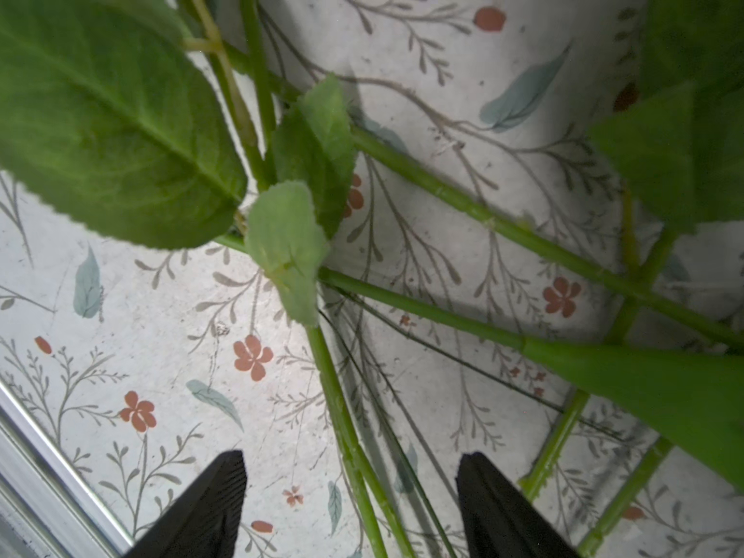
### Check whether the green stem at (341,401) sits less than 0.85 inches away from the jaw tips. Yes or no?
no

